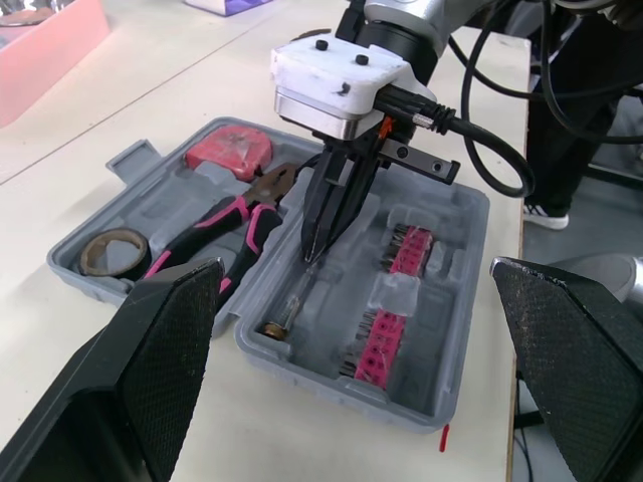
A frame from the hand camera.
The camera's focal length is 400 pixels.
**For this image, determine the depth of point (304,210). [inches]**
9.8 in

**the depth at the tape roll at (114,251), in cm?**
25.6 cm

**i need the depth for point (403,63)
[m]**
0.179 m

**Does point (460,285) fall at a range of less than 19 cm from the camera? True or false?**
false

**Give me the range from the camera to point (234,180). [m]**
0.310 m

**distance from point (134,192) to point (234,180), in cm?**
7.3 cm

